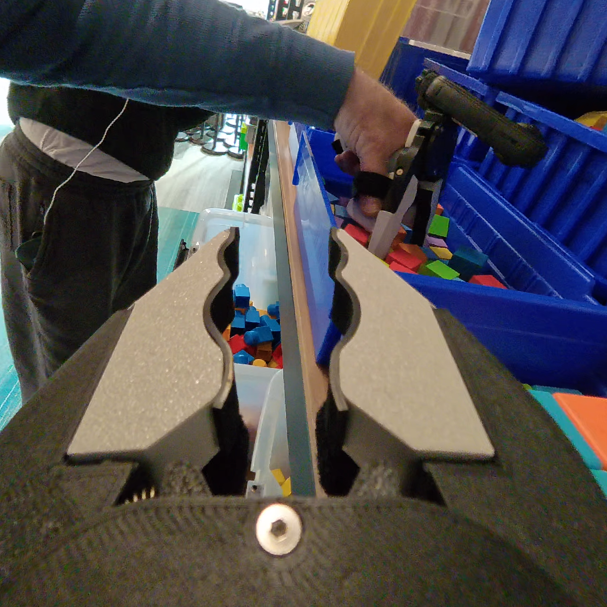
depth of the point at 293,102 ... 318 millimetres.
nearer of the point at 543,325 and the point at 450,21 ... The point at 543,325.
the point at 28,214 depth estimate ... 605 millimetres.
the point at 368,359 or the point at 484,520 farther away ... The point at 368,359.
